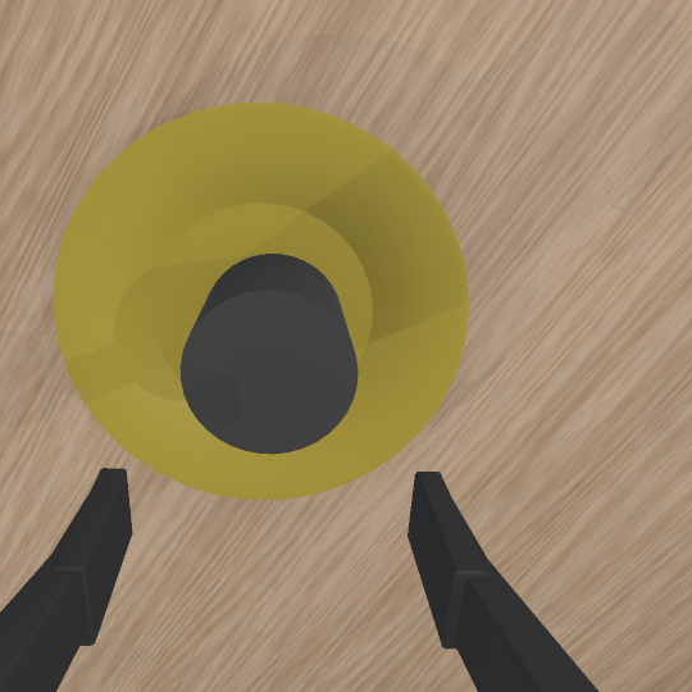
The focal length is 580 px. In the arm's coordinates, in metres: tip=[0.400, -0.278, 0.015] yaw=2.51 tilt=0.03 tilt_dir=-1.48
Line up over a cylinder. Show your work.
Cylinder: pixel (269, 356)
Going straight down, the gripper lands at: (276, 378)
Offset right in the image ≈ -0.002 m
Offset up in the image ≈ 0.007 m
Image right, in the arm's axes = (cos(yaw), sin(yaw)) = (cos(2.51), sin(2.51)) = (-0.807, 0.590)
Image up, in the arm's axes = (-sin(yaw), cos(yaw)) = (-0.590, -0.807)
Move = offset right · image right + offset up · image up = -0.002 · (-0.807, 0.590) + 0.007 · (-0.590, -0.807) = (-0.003, -0.007) m
Goal = tip + move = (0.400, -0.278) + (-0.003, -0.007) = (0.397, -0.285) m
Distance to move = √((-0.003)² + (-0.007)²) = 0.008 m
Lined up before the move (within 0.02 m)? 0.008 < 0.02, so yes
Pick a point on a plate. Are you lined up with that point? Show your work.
Plate: pixel (223, 218)
Going straight down, the gripper lands at: (276, 378)
Offset right in the image ≈ -0.022 m
Offset up in the image ≈ 0.044 m
Image right, in the arm's axes = (cos(yaw), sin(yaw)) = (cos(2.51), sin(2.51)) = (-0.807, 0.590)
Image up, in the arm's axes = (-sin(yaw), cos(yaw)) = (-0.590, -0.807)
Move = offset right · image right + offset up · image up = -0.022 · (-0.807, 0.590) + 0.044 · (-0.590, -0.807) = (-0.008, -0.048) m
Goal = tip + move = (0.400, -0.278) + (-0.008, -0.048) = (0.392, -0.326) m
Distance to move = √((-0.008)² + (-0.048)²) = 0.049 m
Lined up (within 0.02 m)? 0.049 ≥ 0.02, so no
